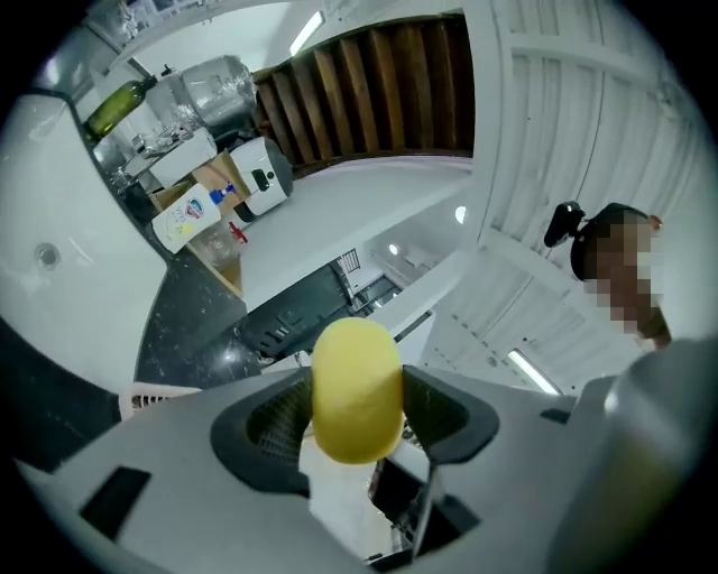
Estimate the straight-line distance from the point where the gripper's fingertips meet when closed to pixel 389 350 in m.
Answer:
0.02

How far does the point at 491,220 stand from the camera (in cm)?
132.0

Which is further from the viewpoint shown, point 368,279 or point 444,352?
point 368,279

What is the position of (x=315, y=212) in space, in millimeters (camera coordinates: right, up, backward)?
(-305, 537, -1154)

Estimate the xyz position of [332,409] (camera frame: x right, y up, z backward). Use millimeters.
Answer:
(-17, -81, -97)

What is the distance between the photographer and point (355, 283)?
7.85 meters

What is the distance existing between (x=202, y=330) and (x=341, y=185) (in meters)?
1.57

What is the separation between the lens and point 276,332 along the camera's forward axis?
116.0 cm

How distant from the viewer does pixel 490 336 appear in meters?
2.32

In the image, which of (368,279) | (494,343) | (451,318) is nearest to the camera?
(494,343)

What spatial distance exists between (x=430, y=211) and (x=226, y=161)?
4.80 metres

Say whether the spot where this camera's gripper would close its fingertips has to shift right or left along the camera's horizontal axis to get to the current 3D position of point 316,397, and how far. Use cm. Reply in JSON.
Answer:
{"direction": "left", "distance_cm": 3.5}

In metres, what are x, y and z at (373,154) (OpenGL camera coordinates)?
(0.157, 1.378, -1.499)

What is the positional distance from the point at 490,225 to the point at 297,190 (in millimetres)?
2122

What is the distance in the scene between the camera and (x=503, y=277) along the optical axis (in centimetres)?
168.3

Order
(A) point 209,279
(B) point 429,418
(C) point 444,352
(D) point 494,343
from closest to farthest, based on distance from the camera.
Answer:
(B) point 429,418, (A) point 209,279, (D) point 494,343, (C) point 444,352

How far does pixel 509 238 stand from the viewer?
1342 mm

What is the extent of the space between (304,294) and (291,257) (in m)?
0.36

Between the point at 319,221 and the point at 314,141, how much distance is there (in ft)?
4.54

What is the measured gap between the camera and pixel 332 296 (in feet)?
4.36

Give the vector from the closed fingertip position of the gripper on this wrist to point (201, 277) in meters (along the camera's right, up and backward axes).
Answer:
(-0.410, 0.076, -0.235)

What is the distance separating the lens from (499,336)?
7.004 feet

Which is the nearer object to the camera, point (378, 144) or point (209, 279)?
point (209, 279)

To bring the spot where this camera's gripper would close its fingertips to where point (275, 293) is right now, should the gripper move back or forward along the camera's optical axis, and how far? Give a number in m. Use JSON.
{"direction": "forward", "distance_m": 0.723}

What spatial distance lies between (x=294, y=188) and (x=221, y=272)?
55.45 inches

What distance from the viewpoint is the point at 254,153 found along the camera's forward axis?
2.859 feet

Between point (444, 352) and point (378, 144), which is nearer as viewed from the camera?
point (378, 144)
